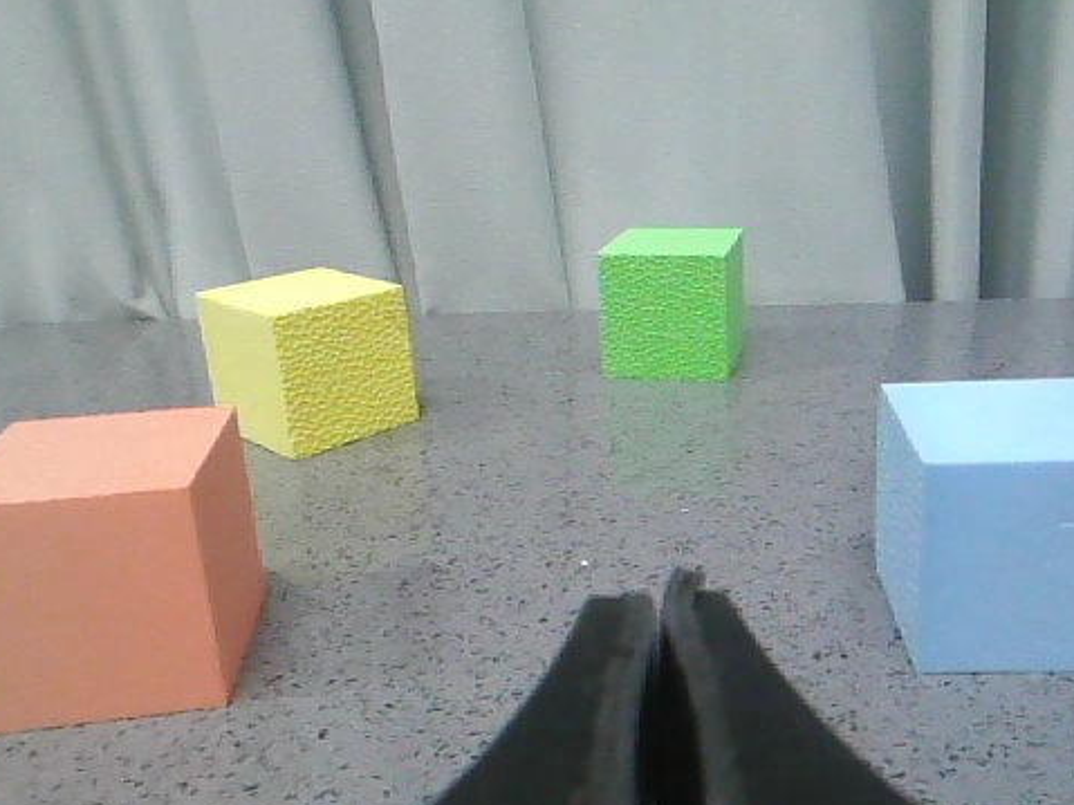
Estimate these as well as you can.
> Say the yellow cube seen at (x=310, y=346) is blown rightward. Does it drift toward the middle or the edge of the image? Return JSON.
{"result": "the middle"}
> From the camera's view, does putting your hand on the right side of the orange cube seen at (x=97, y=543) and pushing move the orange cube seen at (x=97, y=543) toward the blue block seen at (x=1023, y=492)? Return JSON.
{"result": "no"}
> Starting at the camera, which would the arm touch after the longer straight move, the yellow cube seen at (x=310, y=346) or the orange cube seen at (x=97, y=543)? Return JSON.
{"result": "the yellow cube"}
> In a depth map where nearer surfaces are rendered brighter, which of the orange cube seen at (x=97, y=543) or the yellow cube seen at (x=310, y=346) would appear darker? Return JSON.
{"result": "the yellow cube"}
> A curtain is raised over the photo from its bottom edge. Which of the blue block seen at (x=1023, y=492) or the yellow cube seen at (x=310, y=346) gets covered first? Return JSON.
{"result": "the blue block"}
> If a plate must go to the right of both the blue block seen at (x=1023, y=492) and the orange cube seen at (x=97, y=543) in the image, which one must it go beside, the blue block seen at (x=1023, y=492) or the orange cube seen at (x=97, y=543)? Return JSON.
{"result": "the blue block"}
